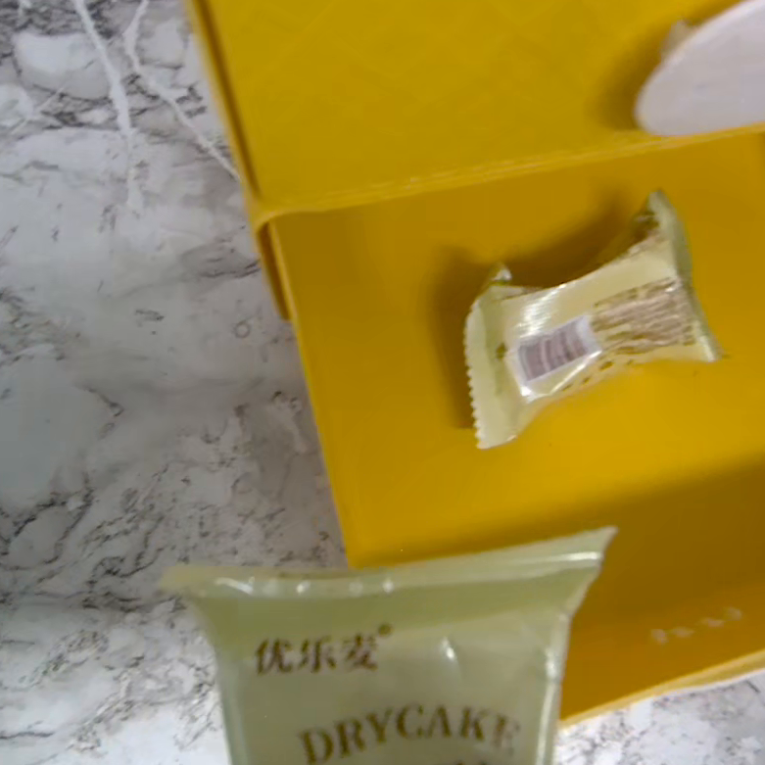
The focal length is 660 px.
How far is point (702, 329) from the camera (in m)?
0.192
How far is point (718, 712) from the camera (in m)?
0.216
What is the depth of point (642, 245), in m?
0.199
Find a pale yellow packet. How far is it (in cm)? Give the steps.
Position in the image: (549, 341)
Edges: (466, 362), (690, 274)
Size in the image = √((690 − 466)² + (362 − 274)²) = 241 px
Physical size ≈ 6.9 cm
Distance from the camera = focal length × physical size / size in the image = 660 × 6.9 / 241 = 18.9 cm
